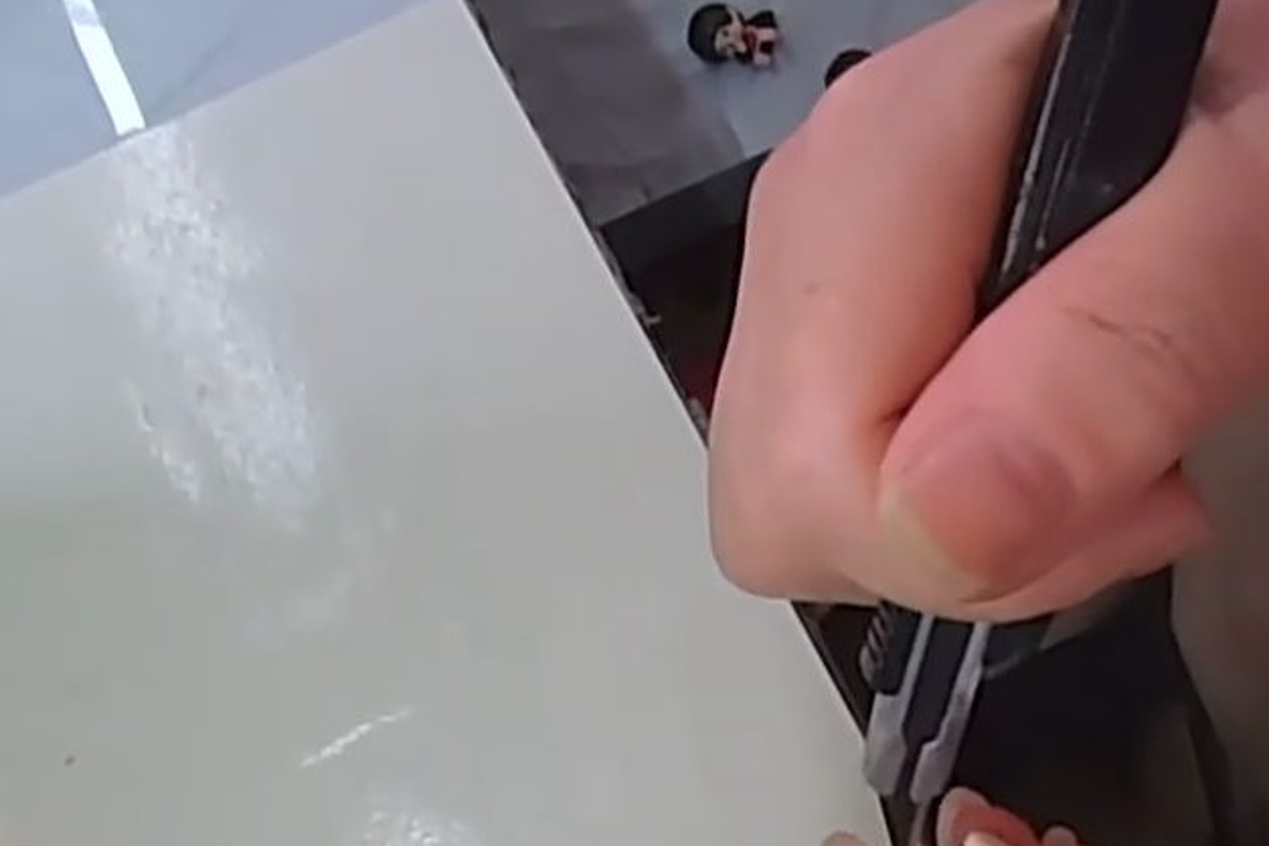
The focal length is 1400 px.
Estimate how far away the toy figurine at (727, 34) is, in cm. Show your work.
Edge pixels: (686, 34), (779, 34)
True span ≈ 4.1 cm
Apparent span = 779 - 686 = 93 px
Distance from the camera = focal length · true span / apparent span = 1400 · 4.1 / 93 = 61.7 cm
